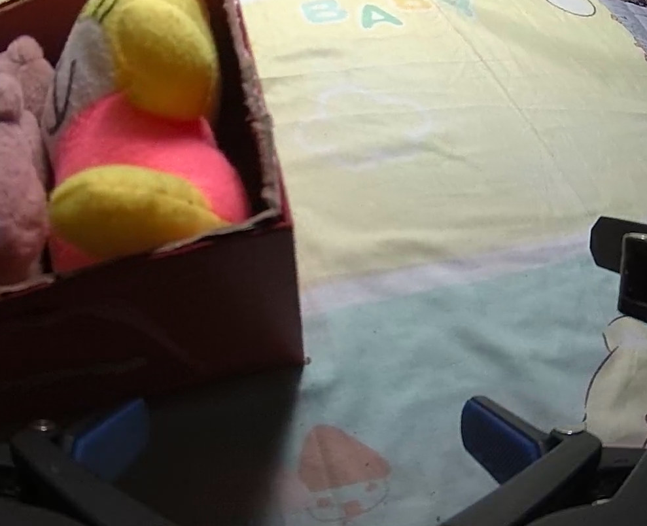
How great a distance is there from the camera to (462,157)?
310mm

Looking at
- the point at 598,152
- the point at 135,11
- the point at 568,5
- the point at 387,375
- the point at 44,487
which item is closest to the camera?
the point at 44,487

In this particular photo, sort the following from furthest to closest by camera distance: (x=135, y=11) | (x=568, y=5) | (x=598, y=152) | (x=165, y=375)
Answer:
(x=568, y=5)
(x=598, y=152)
(x=165, y=375)
(x=135, y=11)

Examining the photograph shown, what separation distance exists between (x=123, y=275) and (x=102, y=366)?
72 millimetres

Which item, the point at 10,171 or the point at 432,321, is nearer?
the point at 10,171

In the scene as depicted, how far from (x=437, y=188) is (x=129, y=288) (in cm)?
21.3

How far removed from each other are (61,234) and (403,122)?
0.256m

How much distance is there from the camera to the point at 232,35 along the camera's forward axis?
6.93 inches

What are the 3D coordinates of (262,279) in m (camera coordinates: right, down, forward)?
(-0.019, 0.005, 0.154)

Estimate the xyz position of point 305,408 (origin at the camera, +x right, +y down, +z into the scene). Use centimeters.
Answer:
(-0.9, 7.1, 23.1)

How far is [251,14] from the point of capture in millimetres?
391

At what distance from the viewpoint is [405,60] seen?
14.07 inches

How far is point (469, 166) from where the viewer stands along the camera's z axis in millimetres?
306

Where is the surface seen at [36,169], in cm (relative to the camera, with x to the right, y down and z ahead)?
(-11.7, -3.9, 17.2)

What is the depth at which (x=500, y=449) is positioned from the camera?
0.361ft

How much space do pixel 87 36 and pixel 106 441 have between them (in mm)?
156

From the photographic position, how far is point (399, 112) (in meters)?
0.329

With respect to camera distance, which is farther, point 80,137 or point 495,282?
point 495,282

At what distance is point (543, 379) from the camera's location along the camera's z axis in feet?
0.781

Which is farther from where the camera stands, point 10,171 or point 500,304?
point 500,304

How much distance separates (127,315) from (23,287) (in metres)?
0.037

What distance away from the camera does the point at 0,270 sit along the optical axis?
13.3 cm

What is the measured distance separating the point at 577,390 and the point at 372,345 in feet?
0.386
